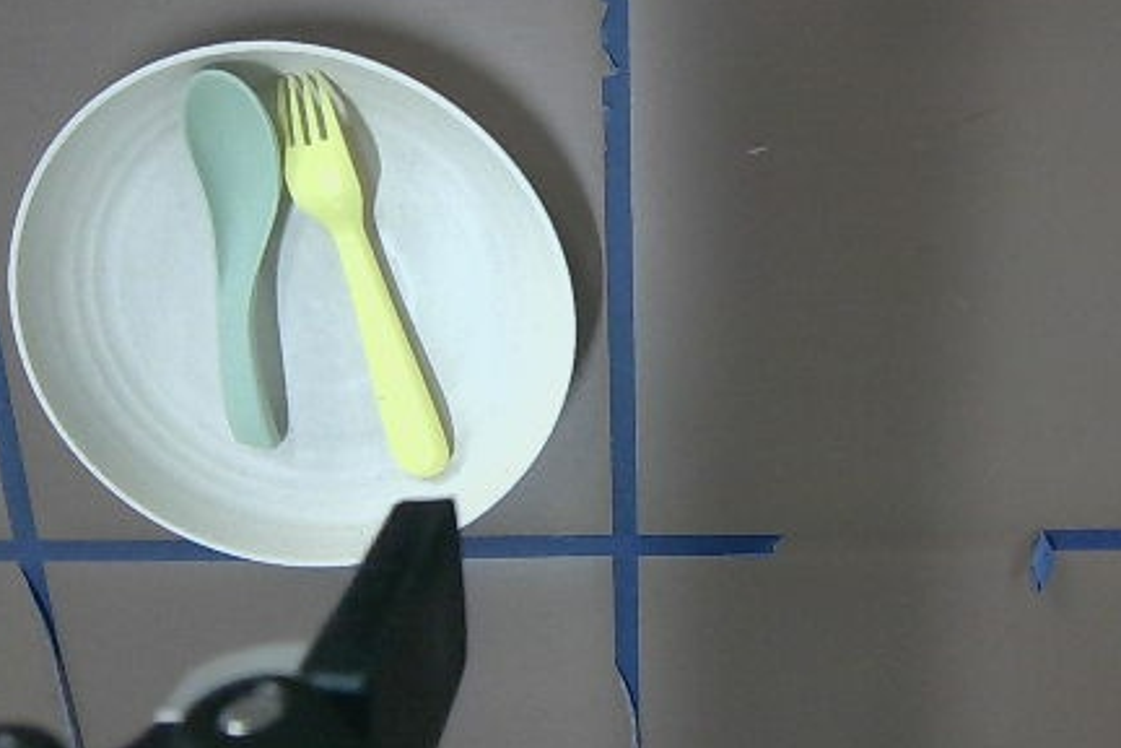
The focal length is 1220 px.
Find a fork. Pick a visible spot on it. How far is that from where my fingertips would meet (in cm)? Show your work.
Where the fingertips would meet: at (822, 524), depth ≈ 15.9 cm
Fork: at (317, 167), depth ≈ 41.7 cm
Forward = object depth - fingertip depth = 41.7 - 15.9 = 25.8 cm
Right of the fingertips ≈ -15.4 cm
Down from the fingertips ≈ -6.0 cm
Total distance = sqrt(forward^2 + right^2 + down^2) = sqrt(25.8^2 + (-15.4)^2 + (-6.0)^2) = 30.6 cm
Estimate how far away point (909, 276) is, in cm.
45.7
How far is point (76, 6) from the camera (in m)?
0.422
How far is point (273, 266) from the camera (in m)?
0.444
